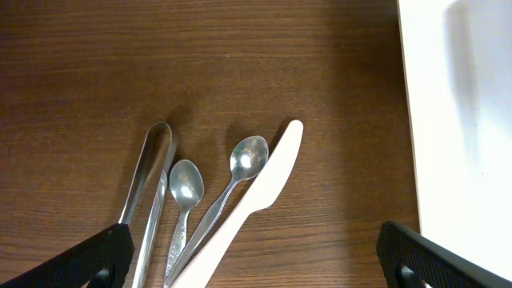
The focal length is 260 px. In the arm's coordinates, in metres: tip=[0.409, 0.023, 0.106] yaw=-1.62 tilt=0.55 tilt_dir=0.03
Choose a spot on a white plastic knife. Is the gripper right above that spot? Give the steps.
White plastic knife: at (268, 184)
Where the gripper would land: (261, 200)
Offset right in the picture ≈ 0.005 m
Offset up in the picture ≈ 0.013 m
Picture right, in the arm's axes = (cos(yaw), sin(yaw)) = (cos(-1.62), sin(-1.62)) = (-0.049, -0.999)
Picture up, in the arm's axes = (-sin(yaw), cos(yaw)) = (0.999, -0.049)
Move = offset right × picture right + offset up × picture up = 0.005 × (-0.049, -0.999) + 0.013 × (0.999, -0.049) = (0.013, -0.006) m
Target = tip + move = (0.409, 0.023) + (0.013, -0.006) = (0.422, 0.017) m
Distance to move = √(0.013² + (-0.006)²) = 0.014 m
Lined up (within 0.02 m)? 0.014 < 0.02, so yes
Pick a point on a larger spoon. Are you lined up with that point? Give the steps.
Larger spoon: at (249, 156)
Where the gripper would land: (261, 200)
Offset right in the picture ≈ -0.010 m
Offset up in the picture ≈ 0.035 m
Picture right, in the arm's axes = (cos(yaw), sin(yaw)) = (cos(-1.62), sin(-1.62)) = (-0.049, -0.999)
Picture up, in the arm's axes = (-sin(yaw), cos(yaw)) = (0.999, -0.049)
Move = offset right × picture right + offset up × picture up = -0.010 × (-0.049, -0.999) + 0.035 × (0.999, -0.049) = (0.035, 0.008) m
Target = tip + move = (0.409, 0.023) + (0.035, 0.008) = (0.444, 0.031) m
Distance to move = √(0.035² + 0.008²) = 0.036 m
Lined up (within 0.02 m)? 0.036 ≥ 0.02, so no
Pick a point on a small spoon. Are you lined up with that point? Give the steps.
Small spoon: at (186, 186)
Where the gripper would land: (261, 200)
Offset right in the picture ≈ -0.057 m
Offset up in the picture ≈ 0.011 m
Picture right, in the arm's axes = (cos(yaw), sin(yaw)) = (cos(-1.62), sin(-1.62)) = (-0.049, -0.999)
Picture up, in the arm's axes = (-sin(yaw), cos(yaw)) = (0.999, -0.049)
Move = offset right × picture right + offset up × picture up = -0.057 × (-0.049, -0.999) + 0.011 × (0.999, -0.049) = (0.014, 0.056) m
Target = tip + move = (0.409, 0.023) + (0.014, 0.056) = (0.423, 0.079) m
Distance to move = √(0.014² + 0.056²) = 0.058 m
Lined up (within 0.02 m)? 0.058 ≥ 0.02, so no
